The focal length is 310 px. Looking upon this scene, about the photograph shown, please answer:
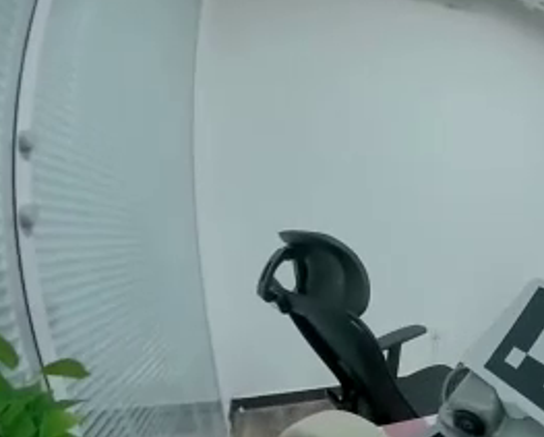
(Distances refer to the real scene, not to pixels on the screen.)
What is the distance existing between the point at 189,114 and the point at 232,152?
0.264 m

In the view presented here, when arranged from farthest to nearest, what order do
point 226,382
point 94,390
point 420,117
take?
point 420,117 → point 226,382 → point 94,390

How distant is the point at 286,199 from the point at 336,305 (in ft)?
3.742

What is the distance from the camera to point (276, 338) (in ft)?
5.053

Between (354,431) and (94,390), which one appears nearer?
(354,431)

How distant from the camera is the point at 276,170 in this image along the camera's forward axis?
5.306 feet

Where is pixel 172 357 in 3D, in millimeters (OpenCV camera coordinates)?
(-344, 431, 974)

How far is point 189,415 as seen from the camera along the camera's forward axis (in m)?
0.970

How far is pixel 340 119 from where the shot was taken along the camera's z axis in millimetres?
1661

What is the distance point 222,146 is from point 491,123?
1581 mm

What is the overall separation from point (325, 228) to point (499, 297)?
1225mm

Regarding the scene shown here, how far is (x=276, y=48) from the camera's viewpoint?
1.688m

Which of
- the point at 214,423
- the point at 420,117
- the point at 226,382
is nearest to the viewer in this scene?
the point at 214,423

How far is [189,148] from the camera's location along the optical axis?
1.530 meters

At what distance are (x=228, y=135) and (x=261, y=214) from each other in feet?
1.370

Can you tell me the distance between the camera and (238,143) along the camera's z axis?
5.323ft

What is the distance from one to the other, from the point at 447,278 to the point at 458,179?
597 millimetres

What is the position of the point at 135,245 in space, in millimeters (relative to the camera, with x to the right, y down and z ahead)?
(-372, 59, 872)

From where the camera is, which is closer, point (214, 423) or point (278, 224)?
point (214, 423)

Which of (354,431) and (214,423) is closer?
(354,431)

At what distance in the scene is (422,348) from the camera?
1552 mm

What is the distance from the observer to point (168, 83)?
4.066ft

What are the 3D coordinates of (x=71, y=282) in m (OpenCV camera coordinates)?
(-0.369, 0.094, 0.552)
